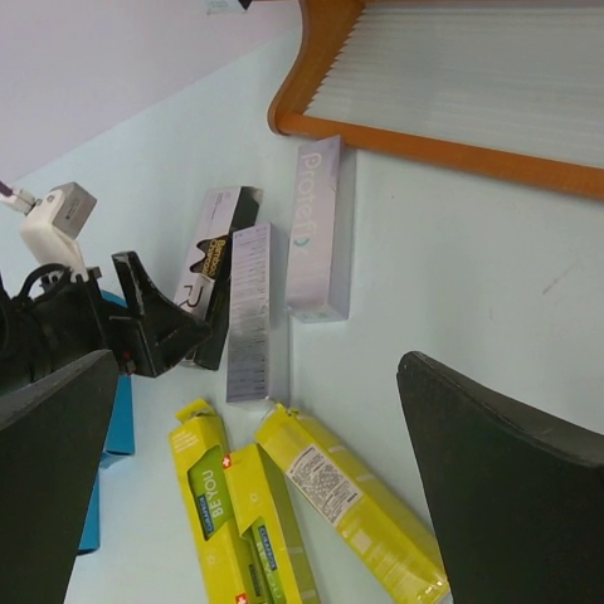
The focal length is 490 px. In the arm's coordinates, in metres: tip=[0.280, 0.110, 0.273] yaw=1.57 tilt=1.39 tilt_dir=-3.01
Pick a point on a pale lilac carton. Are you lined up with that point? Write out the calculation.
Pale lilac carton: at (316, 225)
Spot straight below the gripper: (465, 463)
Gap right in the picture ~ -0.078 m
Gap up in the picture ~ 0.201 m
Picture right, in the arm's axes = (cos(yaw), sin(yaw)) = (cos(1.57), sin(1.57)) = (0.001, 1.000)
Picture up, in the arm's axes = (-sin(yaw), cos(yaw)) = (-1.000, 0.001)
Move = gap right * picture right + gap up * picture up = -0.078 * (0.001, 1.000) + 0.201 * (-1.000, 0.001) = (-0.201, -0.078) m
New position = tip + move = (0.280, 0.110) + (-0.201, -0.078) = (0.079, 0.032) m
Length of the move = sqrt((-0.201)**2 + (-0.078)**2) = 0.216 m
Lined up (within 0.02 m)? 0.216 >= 0.02, so no
